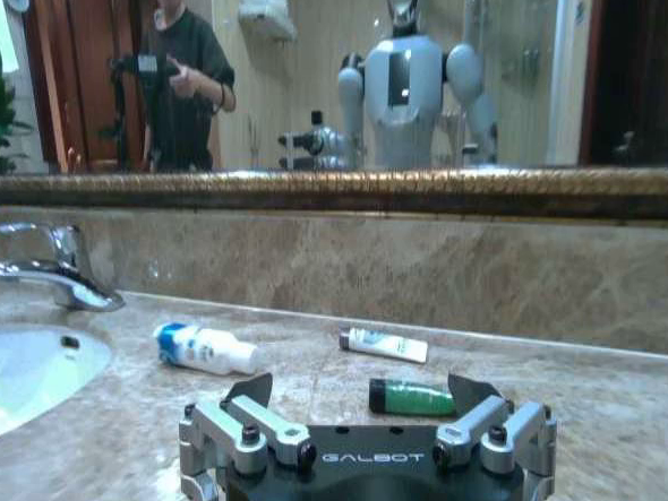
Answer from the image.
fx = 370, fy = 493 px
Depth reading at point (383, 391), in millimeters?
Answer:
Depth: 372mm.
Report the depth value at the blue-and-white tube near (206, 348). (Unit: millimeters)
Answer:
I'd estimate 454mm.
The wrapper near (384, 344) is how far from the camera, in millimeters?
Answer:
Close to 472mm.
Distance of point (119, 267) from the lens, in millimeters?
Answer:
The camera is 748mm from point (119, 267).
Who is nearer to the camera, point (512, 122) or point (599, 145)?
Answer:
Closer: point (599, 145)
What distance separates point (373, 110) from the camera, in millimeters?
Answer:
About 1274mm.
